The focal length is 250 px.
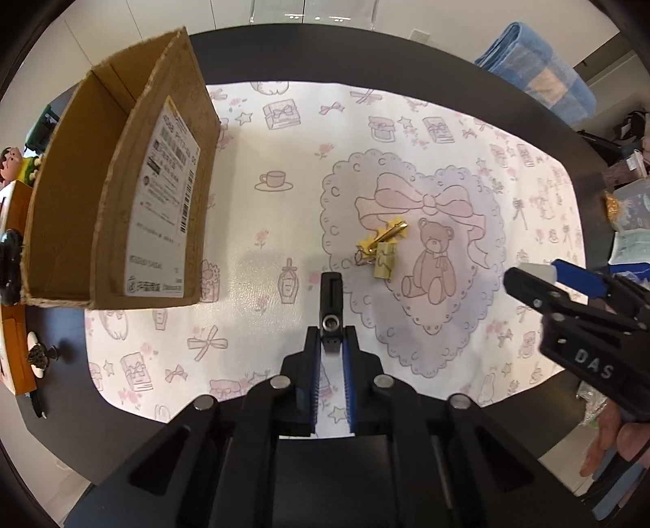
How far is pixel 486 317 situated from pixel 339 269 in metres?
0.175

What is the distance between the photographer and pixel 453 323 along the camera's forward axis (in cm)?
22.8

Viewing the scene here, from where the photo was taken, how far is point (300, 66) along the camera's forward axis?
23.5 centimetres

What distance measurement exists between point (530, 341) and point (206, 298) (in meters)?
0.387

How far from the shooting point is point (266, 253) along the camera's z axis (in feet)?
0.693

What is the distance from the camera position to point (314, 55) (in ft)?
0.787

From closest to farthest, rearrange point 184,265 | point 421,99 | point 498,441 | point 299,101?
point 498,441
point 184,265
point 299,101
point 421,99

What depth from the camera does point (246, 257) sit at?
209 mm

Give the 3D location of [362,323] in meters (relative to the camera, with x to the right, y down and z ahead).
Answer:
(0.029, 0.049, 0.216)

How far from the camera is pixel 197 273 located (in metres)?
0.187

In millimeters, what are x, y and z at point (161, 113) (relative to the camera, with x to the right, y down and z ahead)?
(-100, -93, 102)

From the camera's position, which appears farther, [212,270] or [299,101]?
[299,101]

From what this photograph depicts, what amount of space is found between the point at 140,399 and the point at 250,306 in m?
0.169

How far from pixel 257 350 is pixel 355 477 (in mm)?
181

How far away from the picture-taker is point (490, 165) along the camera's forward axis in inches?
10.08

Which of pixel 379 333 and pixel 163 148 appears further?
pixel 379 333

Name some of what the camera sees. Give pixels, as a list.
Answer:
- open cardboard box (118, 195)

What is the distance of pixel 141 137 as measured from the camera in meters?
0.090
